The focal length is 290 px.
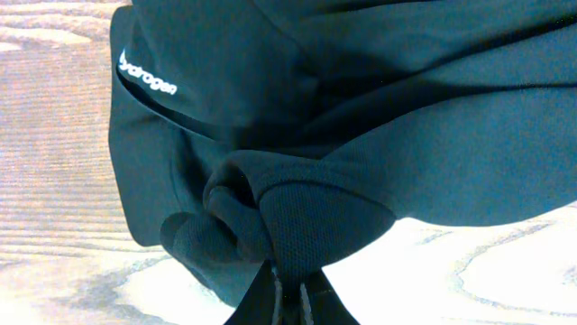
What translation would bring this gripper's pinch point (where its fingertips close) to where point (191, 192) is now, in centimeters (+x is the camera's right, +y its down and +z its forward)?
(-7.7, -1.0, 13.5)

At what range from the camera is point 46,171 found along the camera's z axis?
0.822 feet

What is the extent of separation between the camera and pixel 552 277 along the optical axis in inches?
9.38

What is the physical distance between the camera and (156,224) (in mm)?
236

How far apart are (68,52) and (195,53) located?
12.0 centimetres

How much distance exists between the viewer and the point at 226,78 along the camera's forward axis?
0.722 ft

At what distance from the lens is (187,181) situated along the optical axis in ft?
0.759

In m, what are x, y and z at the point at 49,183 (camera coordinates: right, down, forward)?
(-0.209, 0.018, 0.251)

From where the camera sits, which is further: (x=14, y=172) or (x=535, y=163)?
(x=14, y=172)

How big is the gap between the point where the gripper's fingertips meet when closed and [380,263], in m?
0.173

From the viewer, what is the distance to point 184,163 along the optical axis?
23.3 centimetres

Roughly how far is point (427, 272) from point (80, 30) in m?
0.354

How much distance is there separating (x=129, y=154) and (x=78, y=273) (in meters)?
0.119

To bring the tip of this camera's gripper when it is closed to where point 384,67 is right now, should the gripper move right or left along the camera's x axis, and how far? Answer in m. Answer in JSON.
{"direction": "right", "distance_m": 0.073}

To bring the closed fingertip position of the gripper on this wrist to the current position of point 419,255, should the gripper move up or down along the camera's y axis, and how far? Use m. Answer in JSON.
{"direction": "down", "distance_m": 0.043}

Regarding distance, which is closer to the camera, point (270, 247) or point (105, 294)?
point (270, 247)

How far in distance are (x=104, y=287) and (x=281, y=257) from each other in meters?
0.235

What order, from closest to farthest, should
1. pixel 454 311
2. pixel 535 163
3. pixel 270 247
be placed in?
pixel 270 247 < pixel 535 163 < pixel 454 311

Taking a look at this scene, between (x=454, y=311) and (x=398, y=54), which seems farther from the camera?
(x=454, y=311)

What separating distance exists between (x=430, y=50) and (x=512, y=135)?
0.085 metres

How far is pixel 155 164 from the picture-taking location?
234 mm

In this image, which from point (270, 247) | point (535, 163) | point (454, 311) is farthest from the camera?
point (454, 311)

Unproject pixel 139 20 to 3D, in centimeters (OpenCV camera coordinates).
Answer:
(-11.1, -10.5, 21.3)

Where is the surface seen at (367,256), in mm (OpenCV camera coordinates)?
(64, 78, 244)

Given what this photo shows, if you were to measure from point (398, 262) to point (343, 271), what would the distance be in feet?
0.149

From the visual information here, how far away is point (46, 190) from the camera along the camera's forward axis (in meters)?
0.251

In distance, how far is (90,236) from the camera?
0.252 metres
